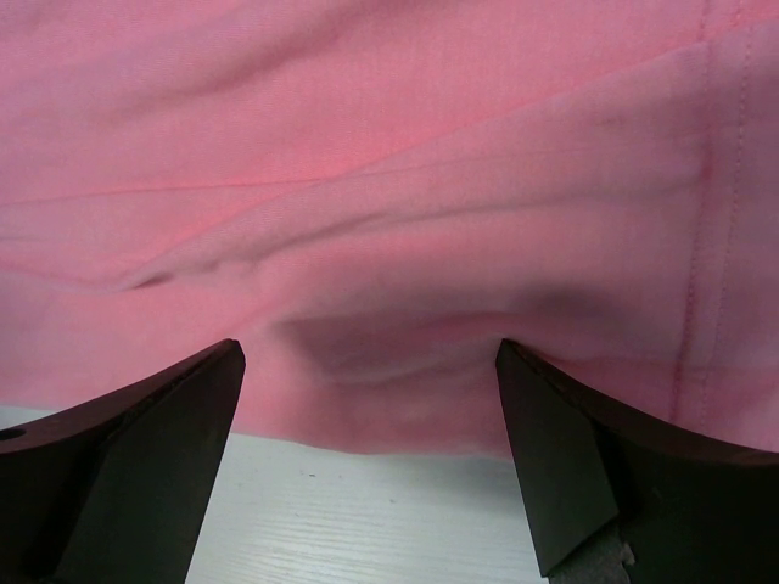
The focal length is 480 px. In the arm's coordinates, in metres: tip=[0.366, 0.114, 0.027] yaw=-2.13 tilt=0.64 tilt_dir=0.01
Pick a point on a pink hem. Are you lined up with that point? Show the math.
Pink hem: pixel (390, 158)
Spot straight below the gripper: (386, 334)
Gap right in the image ≈ 0.001 m
Gap up in the image ≈ 0.057 m
Image right, in the arm's axes = (cos(yaw), sin(yaw)) = (cos(-2.13), sin(-2.13)) = (-0.531, -0.848)
Image up, in the arm's axes = (-sin(yaw), cos(yaw)) = (0.848, -0.531)
Move = gap right × image right + gap up × image up = 0.001 × (-0.531, -0.848) + 0.057 × (0.848, -0.531) = (0.048, -0.031) m
New position = tip + move = (0.366, 0.114) + (0.048, -0.031) = (0.414, 0.083) m
Length of the move = √(0.048² + (-0.031)²) = 0.057 m
Lined up (within 0.02 m)? 0.057 ≥ 0.02, so no
